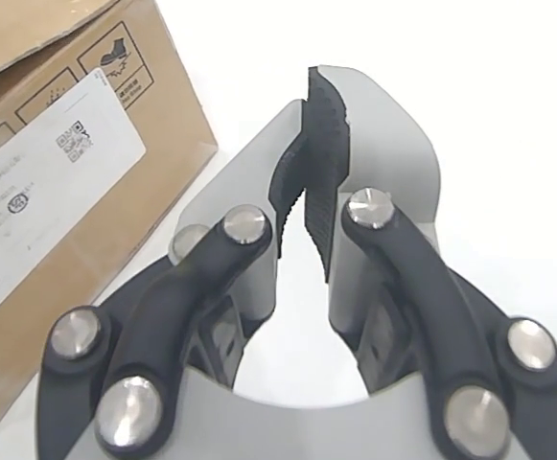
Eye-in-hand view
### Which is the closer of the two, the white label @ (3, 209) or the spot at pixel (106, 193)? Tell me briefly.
The white label @ (3, 209), it seems.

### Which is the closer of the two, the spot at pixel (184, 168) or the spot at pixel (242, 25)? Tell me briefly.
The spot at pixel (184, 168), it seems.

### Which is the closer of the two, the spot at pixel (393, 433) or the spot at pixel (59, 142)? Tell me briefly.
The spot at pixel (393, 433), it seems.

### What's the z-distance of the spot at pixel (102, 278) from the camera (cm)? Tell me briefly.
Estimated at 33.0cm.

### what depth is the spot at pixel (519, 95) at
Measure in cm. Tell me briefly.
Estimated at 35.4cm.

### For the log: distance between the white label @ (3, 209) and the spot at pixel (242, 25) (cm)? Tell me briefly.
About 29.5cm, straight-line.

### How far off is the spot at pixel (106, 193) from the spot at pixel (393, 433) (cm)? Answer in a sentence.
That's roughly 26.2cm.

